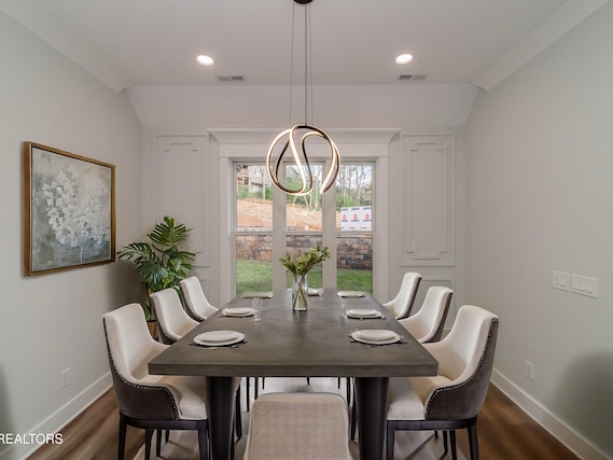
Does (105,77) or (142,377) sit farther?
(105,77)

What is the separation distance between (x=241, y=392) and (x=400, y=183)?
8.52 feet

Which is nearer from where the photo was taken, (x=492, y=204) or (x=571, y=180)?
(x=571, y=180)

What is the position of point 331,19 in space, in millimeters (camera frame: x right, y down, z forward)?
(164, -1380, 2467)

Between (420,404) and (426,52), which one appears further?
(426,52)

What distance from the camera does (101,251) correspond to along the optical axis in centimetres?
315

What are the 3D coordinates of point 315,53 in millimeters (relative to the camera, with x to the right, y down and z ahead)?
(69, -1400, 2976)

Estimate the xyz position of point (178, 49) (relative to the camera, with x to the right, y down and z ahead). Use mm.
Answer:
(-976, -1379, 2874)

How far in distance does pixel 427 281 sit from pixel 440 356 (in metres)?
1.95

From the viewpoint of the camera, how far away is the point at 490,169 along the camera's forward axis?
343 cm

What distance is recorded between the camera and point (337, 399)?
111 cm

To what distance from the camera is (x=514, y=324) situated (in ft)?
9.91

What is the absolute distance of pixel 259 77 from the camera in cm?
346

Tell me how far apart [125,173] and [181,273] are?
1098 millimetres

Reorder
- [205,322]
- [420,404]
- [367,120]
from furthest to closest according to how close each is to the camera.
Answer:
[367,120], [205,322], [420,404]

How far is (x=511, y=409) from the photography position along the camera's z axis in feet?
9.25

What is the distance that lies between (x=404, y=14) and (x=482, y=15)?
50 centimetres

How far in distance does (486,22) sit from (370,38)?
772 mm

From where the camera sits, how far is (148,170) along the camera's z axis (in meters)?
4.04

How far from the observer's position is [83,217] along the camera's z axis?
2.89 meters

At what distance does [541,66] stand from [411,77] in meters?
1.08

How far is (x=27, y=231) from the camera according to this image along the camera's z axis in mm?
2334

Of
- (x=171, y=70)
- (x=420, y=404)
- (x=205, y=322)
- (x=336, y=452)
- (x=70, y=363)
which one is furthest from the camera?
(x=171, y=70)
